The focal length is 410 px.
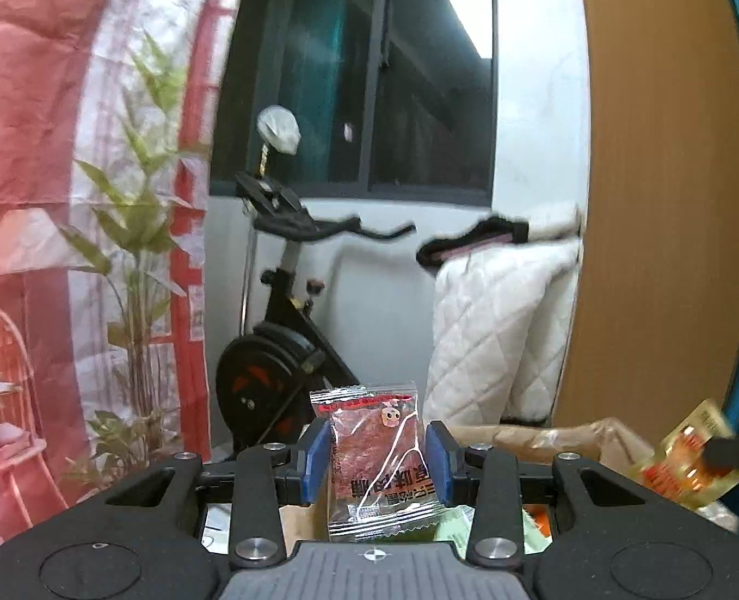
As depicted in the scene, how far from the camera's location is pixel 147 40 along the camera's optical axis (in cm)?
70.2

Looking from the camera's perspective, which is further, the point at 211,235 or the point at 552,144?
the point at 211,235

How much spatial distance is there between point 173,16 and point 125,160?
15.57 inches

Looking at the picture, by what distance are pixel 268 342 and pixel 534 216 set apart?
0.856m

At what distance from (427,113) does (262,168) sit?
2.250 feet

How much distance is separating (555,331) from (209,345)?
3.998 feet

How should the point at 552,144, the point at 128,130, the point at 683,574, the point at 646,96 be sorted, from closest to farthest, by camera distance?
1. the point at 683,574
2. the point at 646,96
3. the point at 128,130
4. the point at 552,144

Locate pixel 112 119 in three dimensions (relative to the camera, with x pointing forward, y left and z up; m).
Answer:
(0.692, 0.550, 0.399)

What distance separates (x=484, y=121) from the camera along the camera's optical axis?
1.330m

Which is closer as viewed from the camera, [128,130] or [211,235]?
[128,130]

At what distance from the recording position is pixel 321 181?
64.63 inches

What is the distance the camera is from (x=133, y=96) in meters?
0.722

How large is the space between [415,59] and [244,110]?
2.500ft

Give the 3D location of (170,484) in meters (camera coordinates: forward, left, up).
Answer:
(0.075, 0.044, -0.039)

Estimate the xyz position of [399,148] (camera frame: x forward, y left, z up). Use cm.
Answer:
(148.3, -11.2, 57.9)

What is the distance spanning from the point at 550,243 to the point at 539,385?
1.043 feet

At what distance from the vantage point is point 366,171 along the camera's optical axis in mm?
1536

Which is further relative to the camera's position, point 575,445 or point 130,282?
point 130,282

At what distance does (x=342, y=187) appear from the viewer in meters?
1.588

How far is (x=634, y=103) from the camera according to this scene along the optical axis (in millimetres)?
514

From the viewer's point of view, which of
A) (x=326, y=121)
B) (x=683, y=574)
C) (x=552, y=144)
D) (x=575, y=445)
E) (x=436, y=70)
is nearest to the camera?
(x=683, y=574)

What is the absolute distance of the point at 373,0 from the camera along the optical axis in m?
1.433

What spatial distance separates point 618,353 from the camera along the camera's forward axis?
1.912 feet
